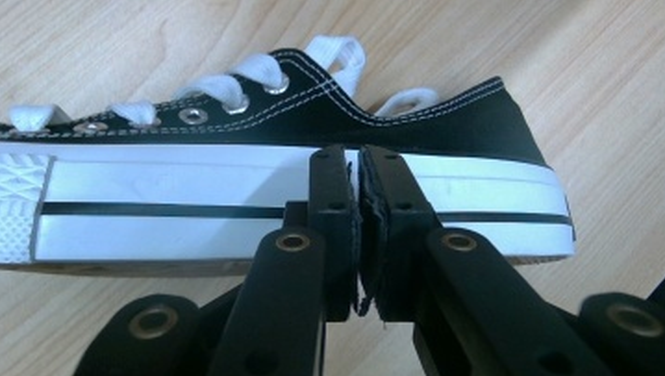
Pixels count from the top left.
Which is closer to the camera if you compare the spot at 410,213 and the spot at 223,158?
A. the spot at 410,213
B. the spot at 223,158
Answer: A. the spot at 410,213
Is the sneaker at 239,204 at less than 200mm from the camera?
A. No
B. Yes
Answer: B. Yes
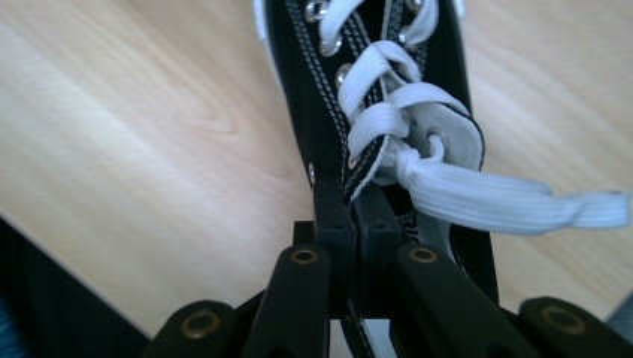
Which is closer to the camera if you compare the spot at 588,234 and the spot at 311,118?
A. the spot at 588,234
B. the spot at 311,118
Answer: B. the spot at 311,118
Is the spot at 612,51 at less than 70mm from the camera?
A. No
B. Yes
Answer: A. No
